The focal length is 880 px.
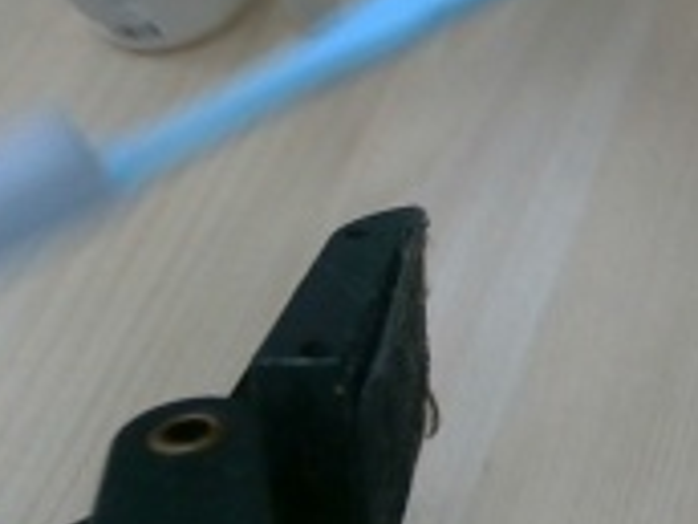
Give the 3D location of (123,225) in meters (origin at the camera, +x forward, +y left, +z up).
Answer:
(0.308, 0.070, 0.012)

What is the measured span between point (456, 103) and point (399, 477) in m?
0.221

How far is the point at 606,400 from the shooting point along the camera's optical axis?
9.18 inches

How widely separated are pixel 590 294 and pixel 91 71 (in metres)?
0.206

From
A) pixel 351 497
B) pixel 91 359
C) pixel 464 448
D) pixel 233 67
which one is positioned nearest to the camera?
pixel 351 497

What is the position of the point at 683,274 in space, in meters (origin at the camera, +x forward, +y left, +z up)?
(0.242, -0.096, -0.004)

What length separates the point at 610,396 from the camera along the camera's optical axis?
0.765 ft

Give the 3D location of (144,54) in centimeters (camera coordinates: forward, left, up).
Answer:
(34.3, 7.3, 7.7)

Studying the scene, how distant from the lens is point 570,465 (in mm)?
229

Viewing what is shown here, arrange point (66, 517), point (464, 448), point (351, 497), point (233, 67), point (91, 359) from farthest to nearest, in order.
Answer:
point (233, 67)
point (91, 359)
point (66, 517)
point (464, 448)
point (351, 497)

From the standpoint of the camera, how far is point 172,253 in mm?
297

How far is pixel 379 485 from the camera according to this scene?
0.263 ft

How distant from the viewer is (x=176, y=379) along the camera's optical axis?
0.275 meters

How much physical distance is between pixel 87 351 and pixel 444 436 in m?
0.114

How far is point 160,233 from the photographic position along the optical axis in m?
0.302

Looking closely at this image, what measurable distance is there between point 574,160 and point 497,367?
0.072 metres

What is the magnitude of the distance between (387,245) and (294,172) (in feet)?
0.684

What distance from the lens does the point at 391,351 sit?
8.4 centimetres

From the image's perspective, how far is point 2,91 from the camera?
354mm

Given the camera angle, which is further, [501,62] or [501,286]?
[501,62]

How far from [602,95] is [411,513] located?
0.471 feet

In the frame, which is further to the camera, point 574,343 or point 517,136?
point 517,136

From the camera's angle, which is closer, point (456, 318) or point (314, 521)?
point (314, 521)
